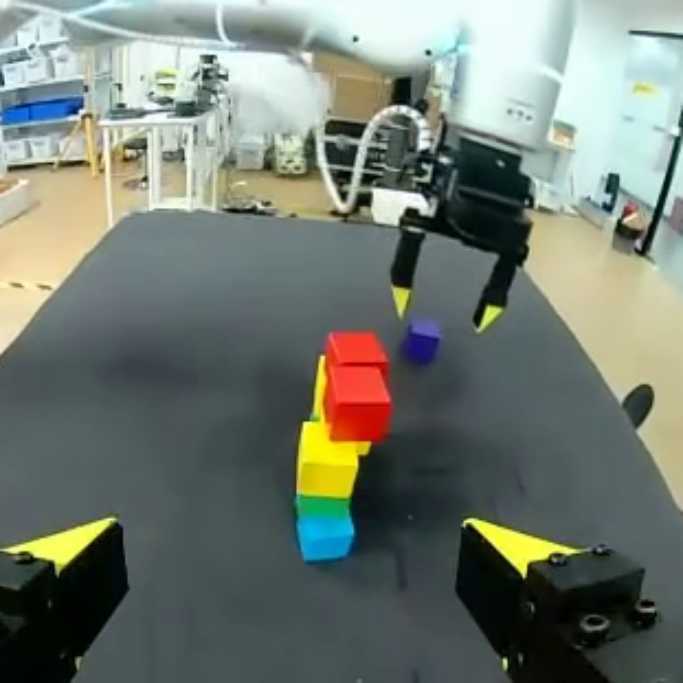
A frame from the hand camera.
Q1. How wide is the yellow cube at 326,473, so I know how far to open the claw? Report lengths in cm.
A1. 3.0

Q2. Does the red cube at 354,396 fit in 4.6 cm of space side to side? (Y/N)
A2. Y

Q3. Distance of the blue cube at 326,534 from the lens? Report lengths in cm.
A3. 27.0

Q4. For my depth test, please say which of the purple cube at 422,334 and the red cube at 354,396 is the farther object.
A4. purple cube

